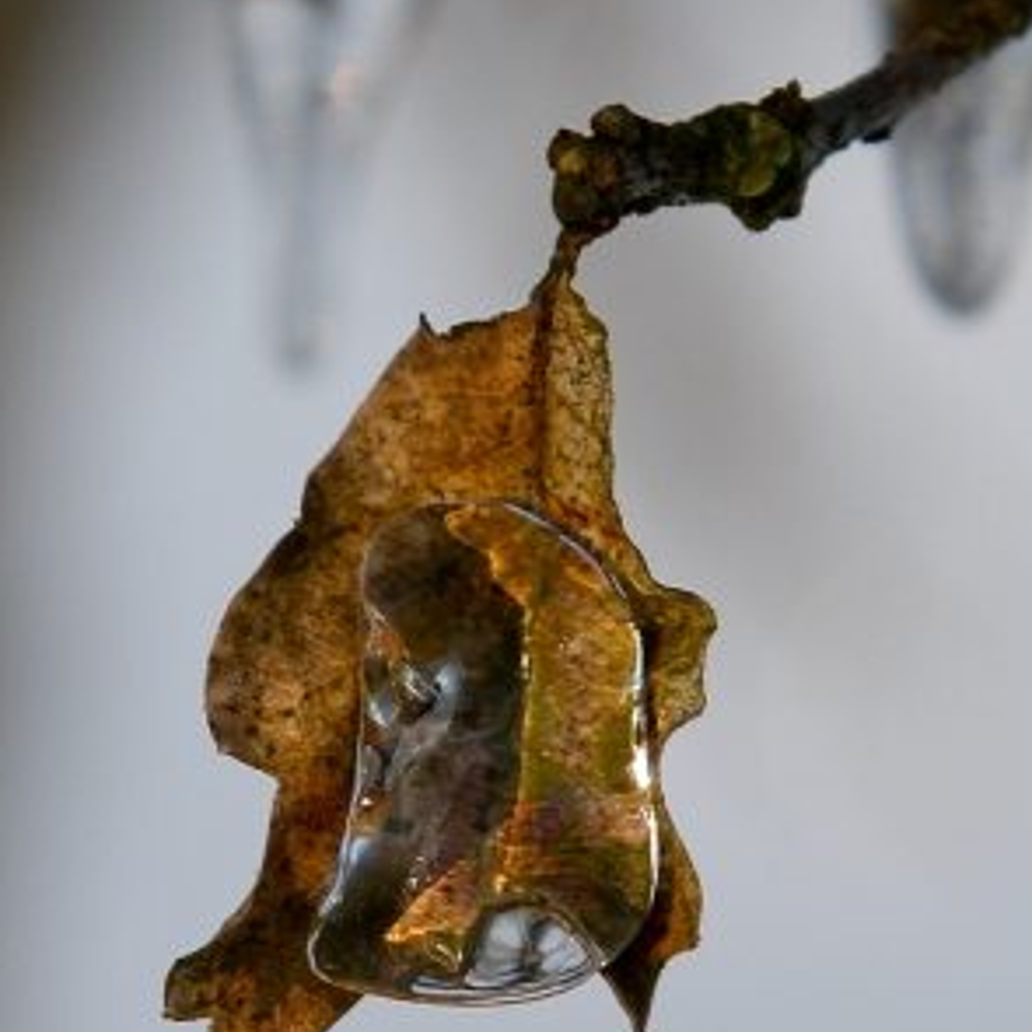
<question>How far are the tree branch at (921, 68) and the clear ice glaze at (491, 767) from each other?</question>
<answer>Roughly 30 millimeters</answer>
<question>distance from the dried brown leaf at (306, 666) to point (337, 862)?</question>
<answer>Roughly 7 millimeters</answer>
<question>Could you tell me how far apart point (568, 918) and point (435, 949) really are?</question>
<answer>Roughly 5 millimeters</answer>
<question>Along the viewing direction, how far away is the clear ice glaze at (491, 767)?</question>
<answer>Roughly 122 millimeters</answer>
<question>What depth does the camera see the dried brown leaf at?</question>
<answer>Roughly 123 millimeters</answer>
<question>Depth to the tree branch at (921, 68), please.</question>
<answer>Roughly 122 millimeters</answer>
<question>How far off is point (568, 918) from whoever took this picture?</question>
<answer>Roughly 120 millimeters</answer>
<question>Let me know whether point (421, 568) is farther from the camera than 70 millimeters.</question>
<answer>Yes</answer>
